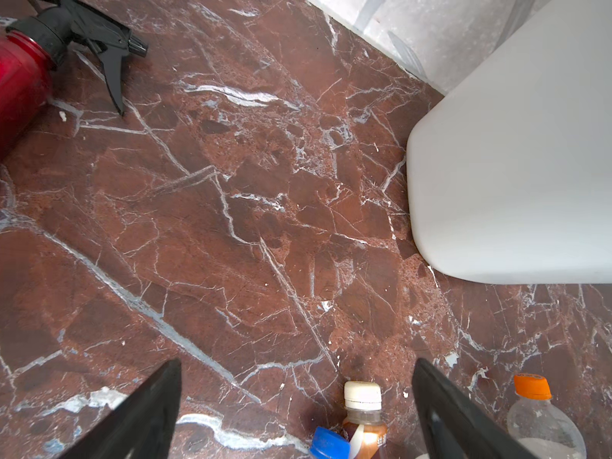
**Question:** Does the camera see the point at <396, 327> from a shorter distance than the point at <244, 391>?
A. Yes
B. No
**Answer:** B

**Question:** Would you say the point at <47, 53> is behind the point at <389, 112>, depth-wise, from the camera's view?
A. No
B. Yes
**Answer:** A

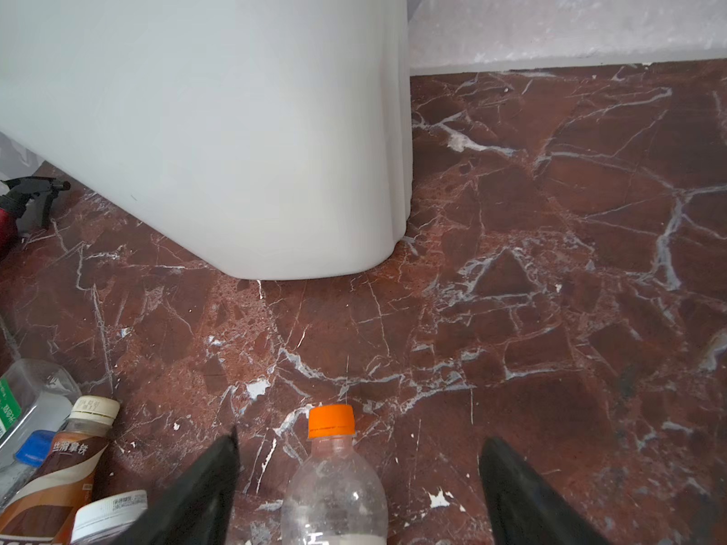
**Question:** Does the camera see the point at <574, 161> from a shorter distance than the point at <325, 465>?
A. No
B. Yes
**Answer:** A

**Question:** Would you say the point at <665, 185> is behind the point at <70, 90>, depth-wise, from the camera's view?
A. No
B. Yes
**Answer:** B

